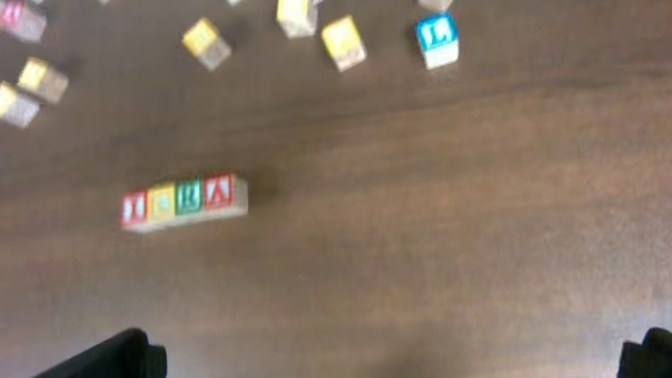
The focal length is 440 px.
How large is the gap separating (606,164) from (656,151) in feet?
0.133

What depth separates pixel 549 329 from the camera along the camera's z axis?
0.332 m

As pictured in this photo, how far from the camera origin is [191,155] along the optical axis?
47.4cm

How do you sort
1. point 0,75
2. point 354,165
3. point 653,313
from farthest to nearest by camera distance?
point 0,75 > point 354,165 > point 653,313

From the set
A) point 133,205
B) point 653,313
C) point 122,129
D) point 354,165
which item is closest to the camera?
point 653,313

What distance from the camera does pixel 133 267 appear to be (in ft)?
1.499

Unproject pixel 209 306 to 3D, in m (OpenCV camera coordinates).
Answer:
(-0.118, 0.111, 0.421)

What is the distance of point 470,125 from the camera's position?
0.396 meters

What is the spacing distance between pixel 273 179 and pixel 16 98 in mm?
335

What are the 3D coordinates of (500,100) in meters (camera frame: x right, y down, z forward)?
(0.151, -0.081, 0.394)

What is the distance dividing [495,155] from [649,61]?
0.514 ft

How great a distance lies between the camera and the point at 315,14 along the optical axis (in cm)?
47.2

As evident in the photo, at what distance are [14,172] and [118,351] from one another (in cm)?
56.8

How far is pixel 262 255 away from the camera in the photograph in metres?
0.419

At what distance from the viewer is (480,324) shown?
0.348m

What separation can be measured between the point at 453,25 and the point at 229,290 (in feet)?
1.057

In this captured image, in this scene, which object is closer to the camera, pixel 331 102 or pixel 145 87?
pixel 331 102

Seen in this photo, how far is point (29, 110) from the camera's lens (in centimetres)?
55.0

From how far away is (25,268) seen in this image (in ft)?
1.621

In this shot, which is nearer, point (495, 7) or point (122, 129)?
point (495, 7)

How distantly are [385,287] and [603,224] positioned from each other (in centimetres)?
18.7

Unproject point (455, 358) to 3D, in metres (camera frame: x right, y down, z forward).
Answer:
(0.098, 0.137, 0.347)

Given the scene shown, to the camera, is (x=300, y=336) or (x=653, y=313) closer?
(x=653, y=313)
